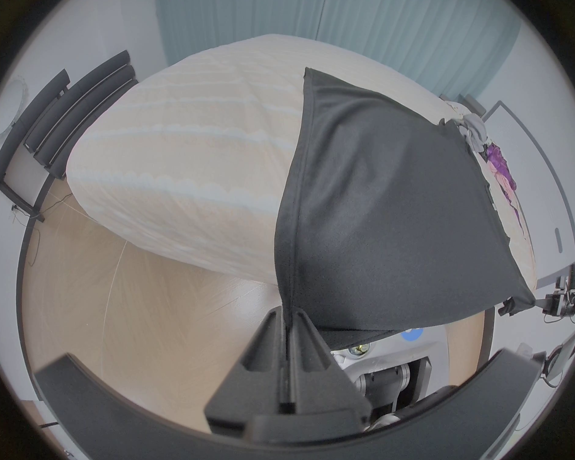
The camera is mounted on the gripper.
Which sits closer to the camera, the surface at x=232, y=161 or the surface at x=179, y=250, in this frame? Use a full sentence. Between the surface at x=232, y=161 and the surface at x=179, y=250, the lens is nearest to the surface at x=232, y=161.
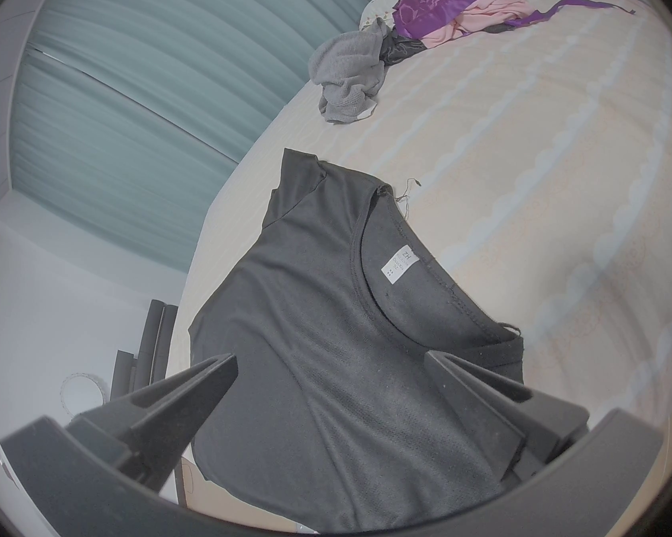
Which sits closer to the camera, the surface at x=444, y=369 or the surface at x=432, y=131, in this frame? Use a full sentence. Between the surface at x=444, y=369 and the surface at x=432, y=131, the lens is nearest to the surface at x=444, y=369.
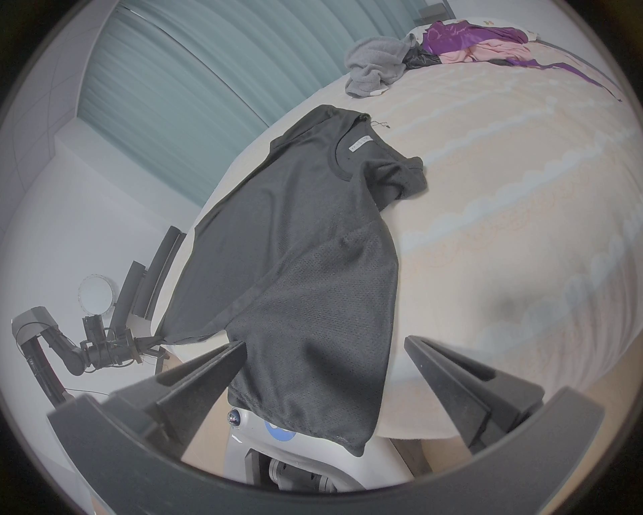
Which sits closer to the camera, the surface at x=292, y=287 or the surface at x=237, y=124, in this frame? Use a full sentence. Between the surface at x=292, y=287 and the surface at x=237, y=124, the lens is nearest to the surface at x=292, y=287.
